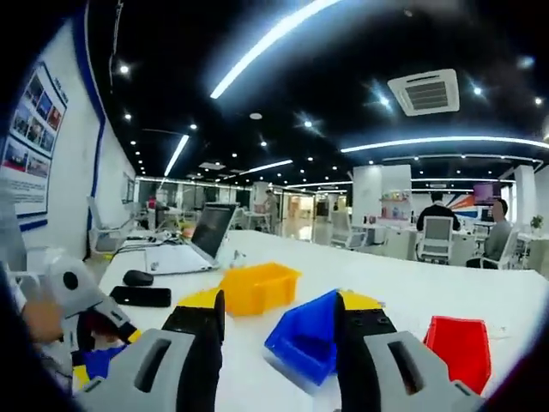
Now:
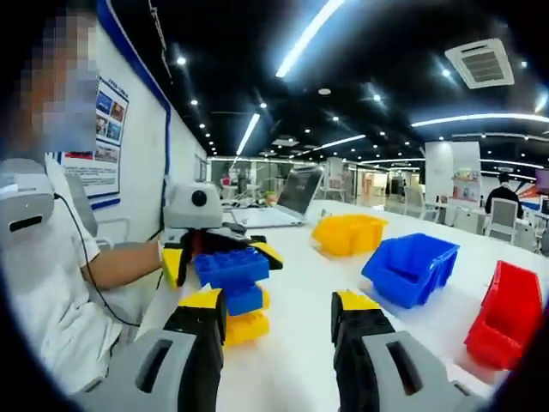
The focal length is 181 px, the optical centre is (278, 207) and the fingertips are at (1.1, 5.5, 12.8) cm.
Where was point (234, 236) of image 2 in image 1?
[114, 318]
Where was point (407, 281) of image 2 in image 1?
[314, 360]
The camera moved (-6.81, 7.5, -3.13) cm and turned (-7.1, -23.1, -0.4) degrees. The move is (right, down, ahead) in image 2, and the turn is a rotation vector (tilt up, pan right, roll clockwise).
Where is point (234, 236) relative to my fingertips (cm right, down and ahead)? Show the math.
In image 1: (114, 318)
Lens distortion: too large to triangulate
Estimated depth ≈ 22.4 cm
Right of the camera = (x - centre x) · depth / focal length = (234 - 278) · 22.4 / 181 = -5.4 cm
Down from the camera = (y - centre y) · depth / focal length = (236 - 207) · 22.4 / 181 = 3.6 cm
Offset = (right, down, depth) - fingertips = (-5.4, 3.6, 22.4) - (1.1, 5.5, 12.8) = (-6.5, -1.9, 9.6) cm
Between the fingers? no
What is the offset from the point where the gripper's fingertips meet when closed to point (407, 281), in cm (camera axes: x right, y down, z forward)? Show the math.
In image 1: (314, 360)
Lens distortion: too large to triangulate
Estimated depth ≈ 18.7 cm
Right of the camera ≈ 17.7 cm
Down from the camera ≈ 10.1 cm
Offset = (right, down, depth) - fingertips = (17.7, 10.1, 18.7) - (1.1, 5.5, 12.8) = (16.6, 4.6, 5.9) cm
Between the fingers? no
